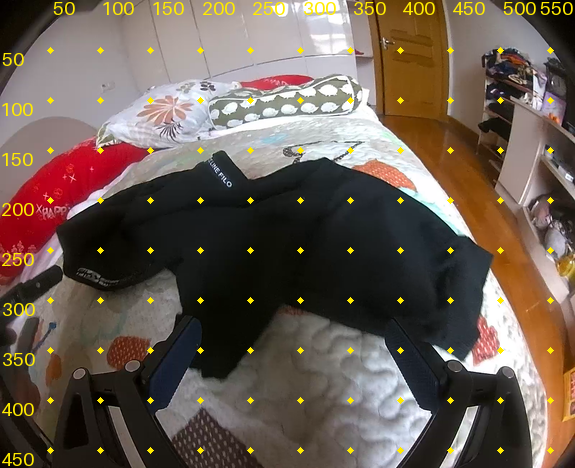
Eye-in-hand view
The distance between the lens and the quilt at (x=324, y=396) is five inches.
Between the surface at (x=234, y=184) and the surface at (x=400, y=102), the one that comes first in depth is the surface at (x=234, y=184).
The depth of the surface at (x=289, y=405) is four inches.
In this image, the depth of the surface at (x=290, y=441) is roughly four inches.
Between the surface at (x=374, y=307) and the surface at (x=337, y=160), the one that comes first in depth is the surface at (x=374, y=307).
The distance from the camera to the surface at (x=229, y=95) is nineteen inches.
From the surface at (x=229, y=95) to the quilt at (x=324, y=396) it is twenty-six inches.
